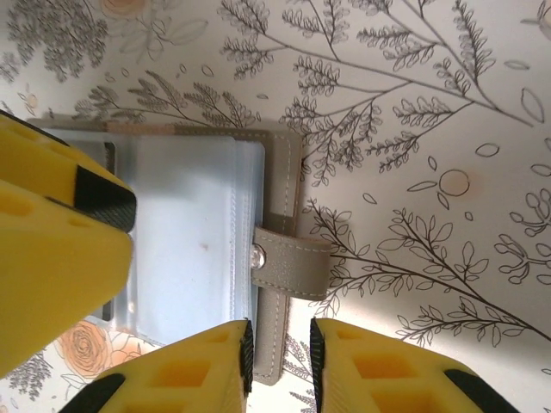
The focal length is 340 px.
Query: please estimate depth for the point at column 163, row 309
Result: 0.151 m
Query: Of the point at column 165, row 283 and the point at column 357, row 67, which has the smaller depth?
Result: the point at column 357, row 67
Query: depth from camera for the point at column 133, row 375
Result: 0.062 m
Query: What depth does the camera see the point at column 473, row 224 at?
Result: 0.109 m
Query: How far off is the point at column 178, row 70 from the point at column 133, row 375?
Result: 0.128 m
